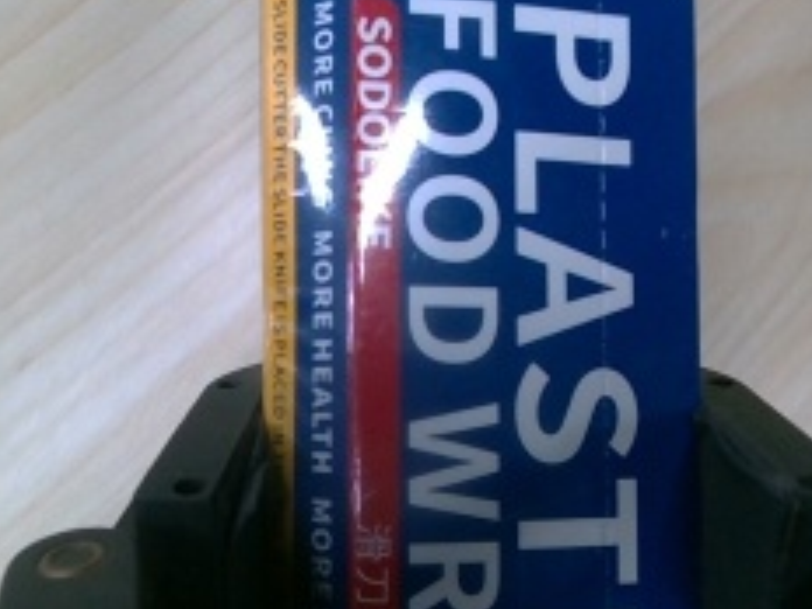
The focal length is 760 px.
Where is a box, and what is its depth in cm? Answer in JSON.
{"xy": [481, 390], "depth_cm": 8.6}
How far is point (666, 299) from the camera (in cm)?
9.0
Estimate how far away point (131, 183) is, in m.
0.139
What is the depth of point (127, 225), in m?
0.139
